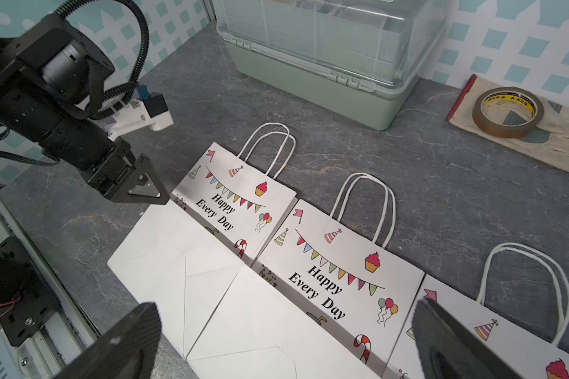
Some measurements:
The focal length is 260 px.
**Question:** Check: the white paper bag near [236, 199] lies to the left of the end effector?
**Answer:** yes

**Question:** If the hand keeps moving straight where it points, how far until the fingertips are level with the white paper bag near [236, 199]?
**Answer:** 13.6in

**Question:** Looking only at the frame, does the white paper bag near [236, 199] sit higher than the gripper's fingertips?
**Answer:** yes

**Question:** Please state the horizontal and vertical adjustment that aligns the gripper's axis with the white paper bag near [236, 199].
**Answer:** 3.6in left, 6.4in down

